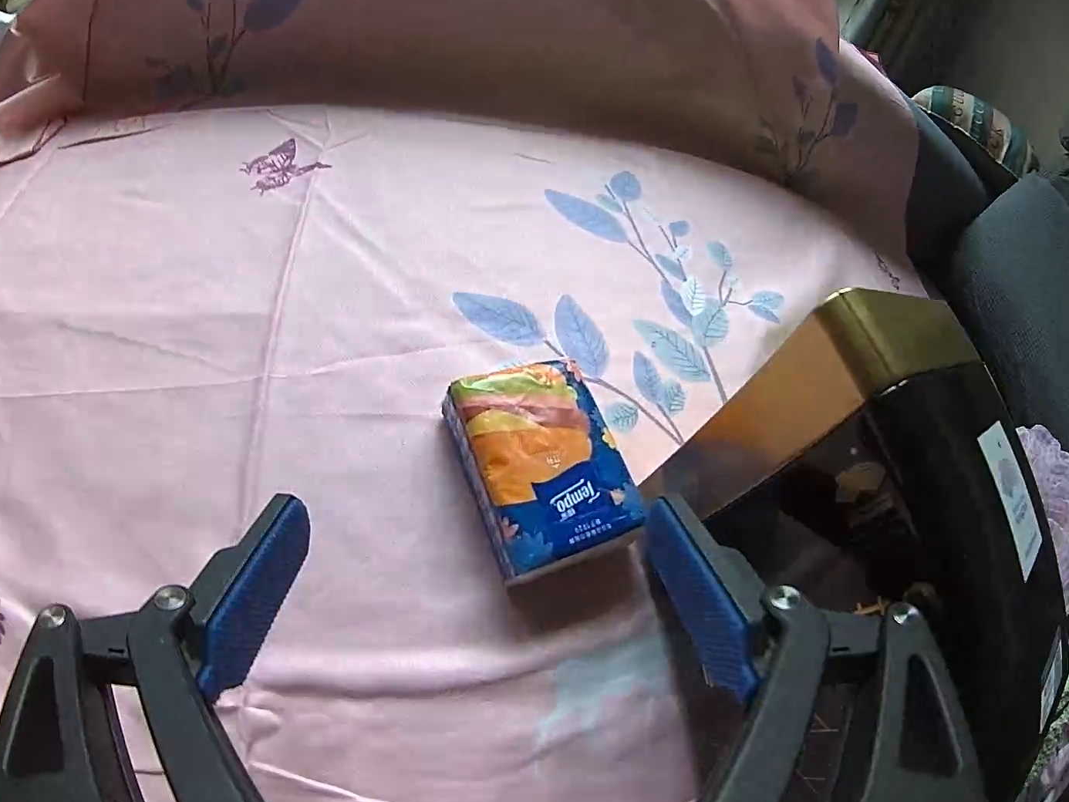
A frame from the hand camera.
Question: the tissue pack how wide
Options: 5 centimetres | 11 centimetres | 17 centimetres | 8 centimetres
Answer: 5 centimetres

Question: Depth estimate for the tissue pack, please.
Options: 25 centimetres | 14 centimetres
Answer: 14 centimetres

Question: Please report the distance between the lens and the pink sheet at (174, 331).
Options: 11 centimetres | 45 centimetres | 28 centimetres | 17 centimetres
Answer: 17 centimetres

